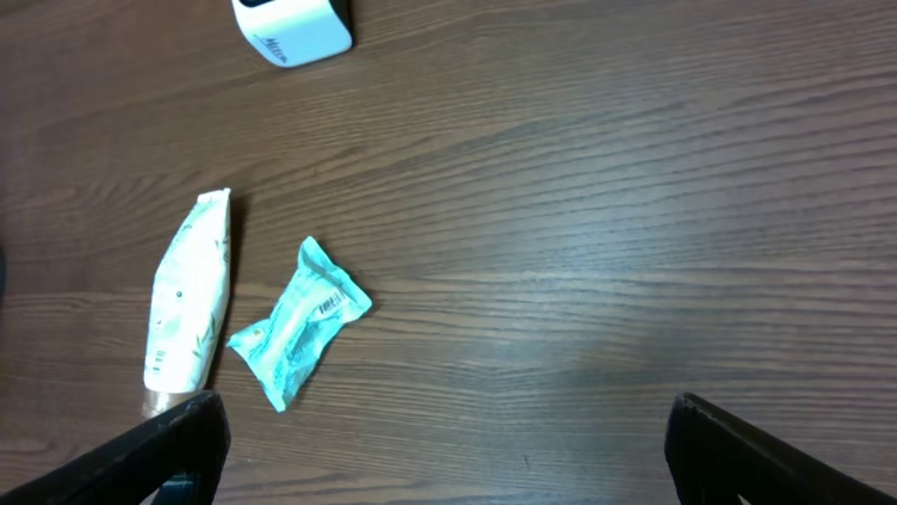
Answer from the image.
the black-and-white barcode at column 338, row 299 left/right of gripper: left
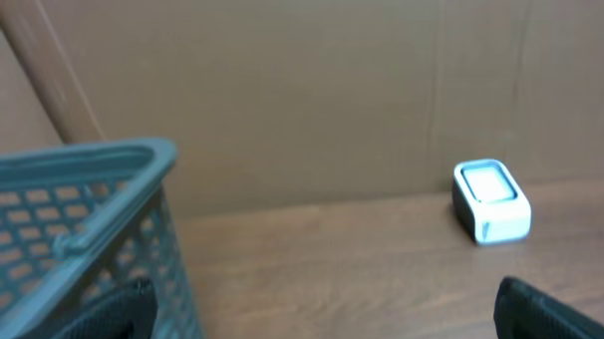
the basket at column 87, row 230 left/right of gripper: left
